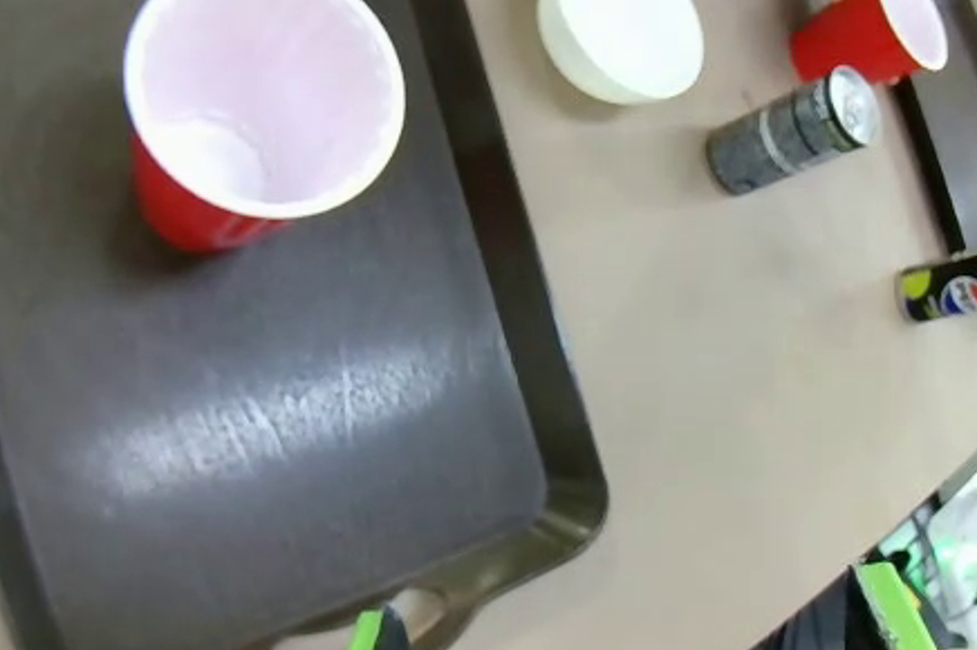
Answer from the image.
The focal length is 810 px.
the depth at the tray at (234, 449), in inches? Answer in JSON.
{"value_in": 13.2}
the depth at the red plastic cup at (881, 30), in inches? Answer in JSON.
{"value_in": 23.2}
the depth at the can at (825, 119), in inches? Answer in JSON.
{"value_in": 19.4}
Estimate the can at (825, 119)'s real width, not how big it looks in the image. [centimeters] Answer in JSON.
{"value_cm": 4.9}
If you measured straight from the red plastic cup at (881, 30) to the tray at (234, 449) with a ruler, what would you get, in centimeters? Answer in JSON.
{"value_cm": 54.6}
